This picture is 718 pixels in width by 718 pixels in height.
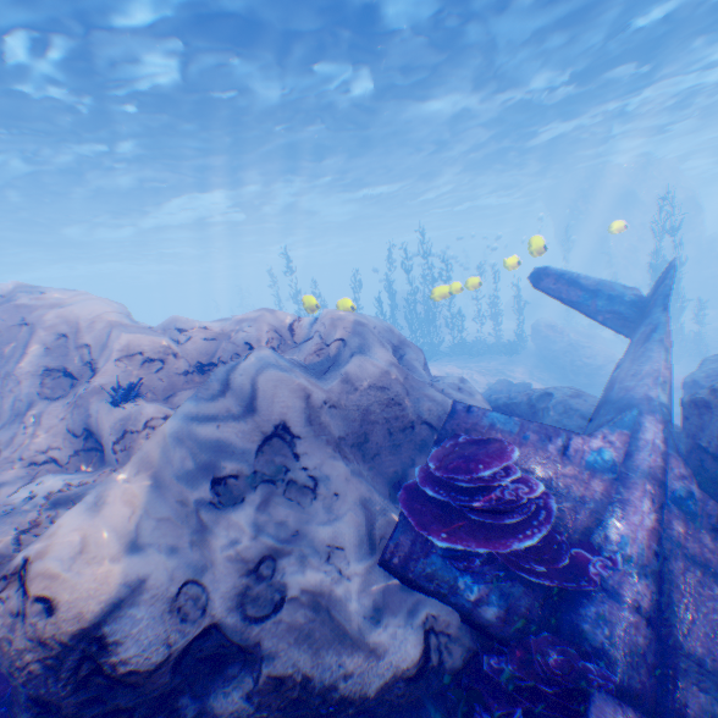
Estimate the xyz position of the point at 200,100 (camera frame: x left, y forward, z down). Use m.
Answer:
(6.16, 15.52, -10.08)

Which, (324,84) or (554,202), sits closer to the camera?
(324,84)

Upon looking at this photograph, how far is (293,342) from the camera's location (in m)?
8.26

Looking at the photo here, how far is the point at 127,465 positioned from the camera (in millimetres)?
4483

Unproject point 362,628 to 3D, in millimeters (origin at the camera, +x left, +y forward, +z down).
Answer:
(-37, 4105, 2850)

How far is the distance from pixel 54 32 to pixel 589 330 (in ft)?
86.4

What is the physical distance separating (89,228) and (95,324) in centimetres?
3125

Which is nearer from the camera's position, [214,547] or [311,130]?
[214,547]

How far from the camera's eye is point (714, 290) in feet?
97.7

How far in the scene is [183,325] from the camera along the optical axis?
27.3ft

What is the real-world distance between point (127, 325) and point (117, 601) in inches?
214

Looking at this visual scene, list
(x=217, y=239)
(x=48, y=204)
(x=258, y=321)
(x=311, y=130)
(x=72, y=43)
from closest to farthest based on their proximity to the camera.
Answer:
(x=258, y=321), (x=72, y=43), (x=311, y=130), (x=48, y=204), (x=217, y=239)

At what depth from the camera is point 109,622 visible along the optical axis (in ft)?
11.7

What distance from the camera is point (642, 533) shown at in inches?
176

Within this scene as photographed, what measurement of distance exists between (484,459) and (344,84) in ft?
54.5

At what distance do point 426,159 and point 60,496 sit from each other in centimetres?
2655

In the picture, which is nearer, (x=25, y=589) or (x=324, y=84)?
(x=25, y=589)

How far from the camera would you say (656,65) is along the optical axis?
56.0 ft

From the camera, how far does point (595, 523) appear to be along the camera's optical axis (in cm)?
466

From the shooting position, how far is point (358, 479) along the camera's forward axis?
551 cm

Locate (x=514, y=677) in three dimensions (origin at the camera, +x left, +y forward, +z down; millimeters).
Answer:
(-1529, 3763, 3118)

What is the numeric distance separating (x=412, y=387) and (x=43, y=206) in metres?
29.8

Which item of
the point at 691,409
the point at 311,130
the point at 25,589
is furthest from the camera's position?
the point at 311,130
